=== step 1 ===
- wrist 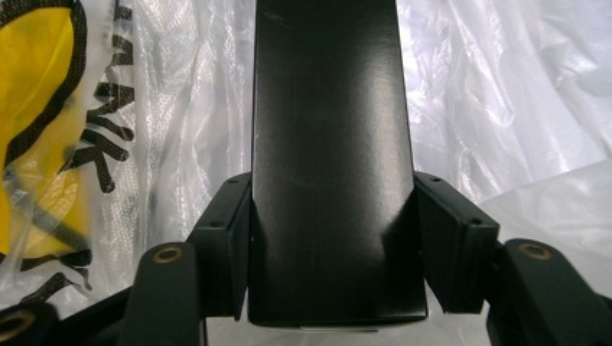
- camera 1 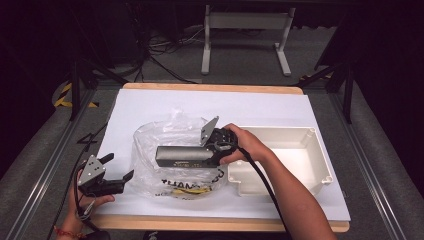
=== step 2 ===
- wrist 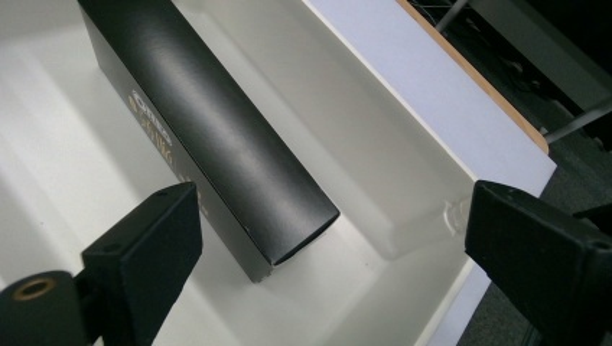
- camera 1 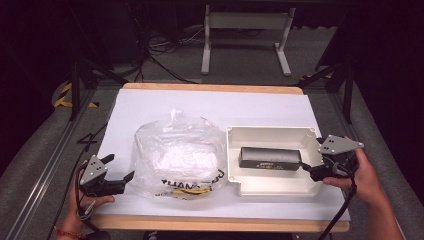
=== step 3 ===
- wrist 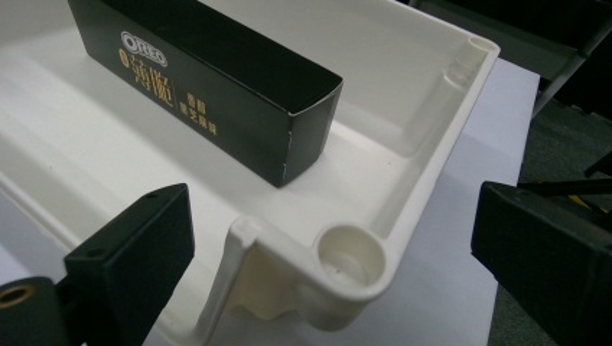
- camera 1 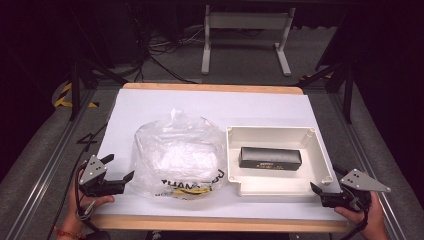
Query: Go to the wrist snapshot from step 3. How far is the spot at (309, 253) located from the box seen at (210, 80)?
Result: I get 123 mm.
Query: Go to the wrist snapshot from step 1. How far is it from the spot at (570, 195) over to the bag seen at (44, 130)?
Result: roughly 248 mm
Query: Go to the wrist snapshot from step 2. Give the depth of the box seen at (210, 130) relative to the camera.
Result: About 165 mm.
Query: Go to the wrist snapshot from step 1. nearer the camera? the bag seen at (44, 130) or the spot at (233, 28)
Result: The bag seen at (44, 130) is nearer.
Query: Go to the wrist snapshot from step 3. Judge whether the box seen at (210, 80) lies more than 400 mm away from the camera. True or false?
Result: false
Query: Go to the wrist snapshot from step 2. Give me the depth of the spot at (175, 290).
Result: I'd estimate 79 mm.
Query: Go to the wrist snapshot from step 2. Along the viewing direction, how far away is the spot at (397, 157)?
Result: Looks like 212 mm.
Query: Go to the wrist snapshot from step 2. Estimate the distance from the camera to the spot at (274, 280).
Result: 198 mm.
